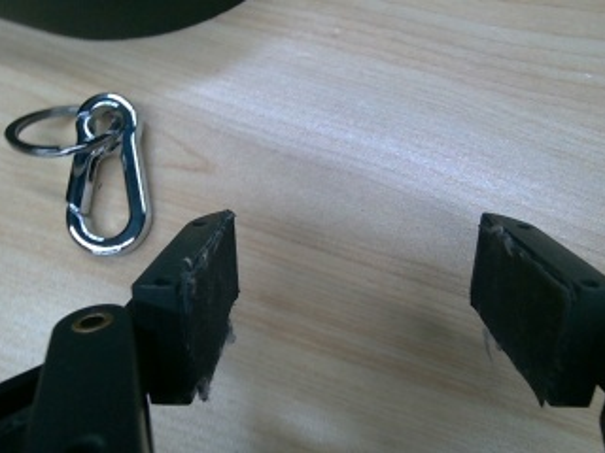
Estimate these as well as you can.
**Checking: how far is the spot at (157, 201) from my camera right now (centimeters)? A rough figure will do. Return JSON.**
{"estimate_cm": 13}

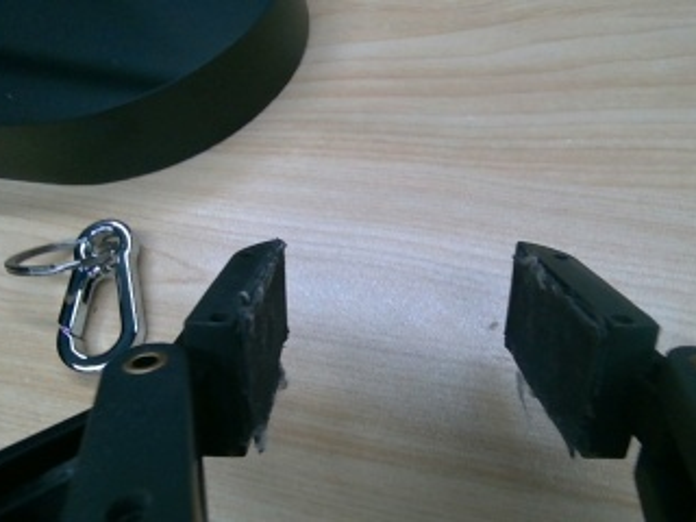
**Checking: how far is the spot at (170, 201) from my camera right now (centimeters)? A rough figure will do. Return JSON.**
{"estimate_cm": 16}

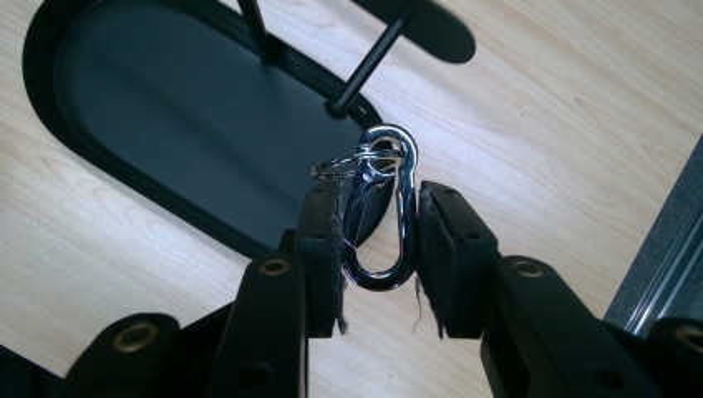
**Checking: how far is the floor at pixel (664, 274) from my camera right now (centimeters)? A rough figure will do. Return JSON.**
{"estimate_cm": 97}

